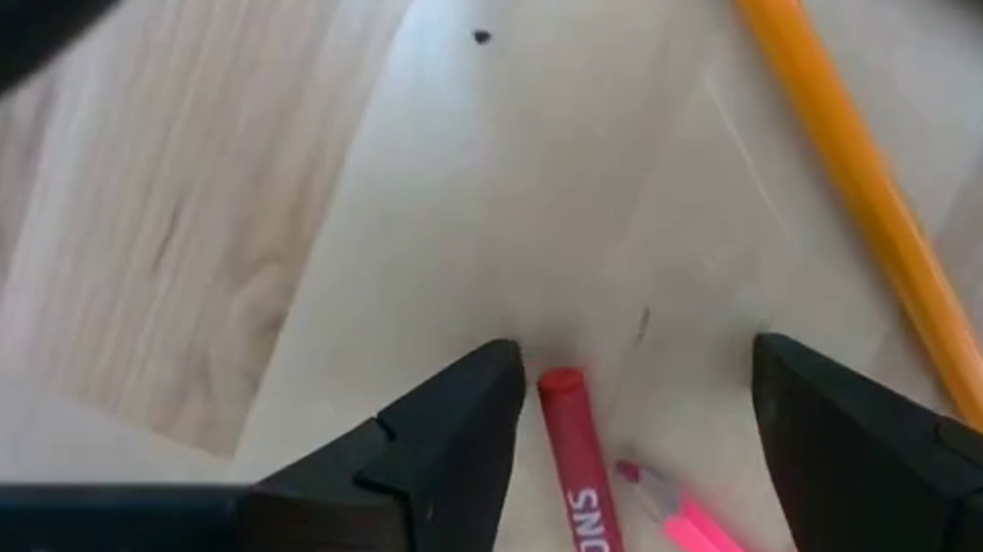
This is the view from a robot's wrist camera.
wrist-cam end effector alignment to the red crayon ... 9 mm to the left / 19 mm down.
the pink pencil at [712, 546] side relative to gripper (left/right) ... Right.
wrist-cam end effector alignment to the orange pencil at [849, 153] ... 29 mm to the right / 36 mm up.
